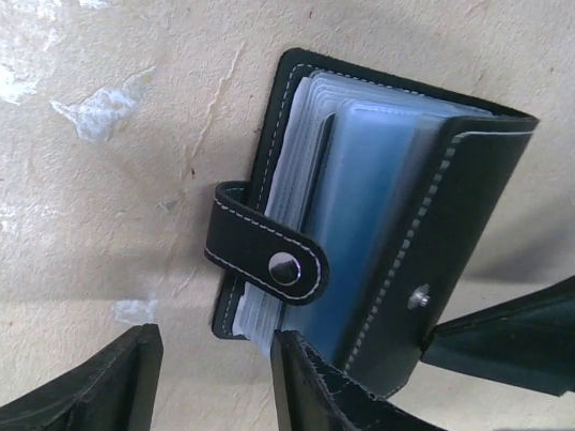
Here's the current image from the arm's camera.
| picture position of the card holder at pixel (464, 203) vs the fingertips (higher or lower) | higher |
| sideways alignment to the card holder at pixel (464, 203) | right: 7 cm |
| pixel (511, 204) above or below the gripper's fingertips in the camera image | above |
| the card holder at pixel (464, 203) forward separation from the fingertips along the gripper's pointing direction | 2 cm |
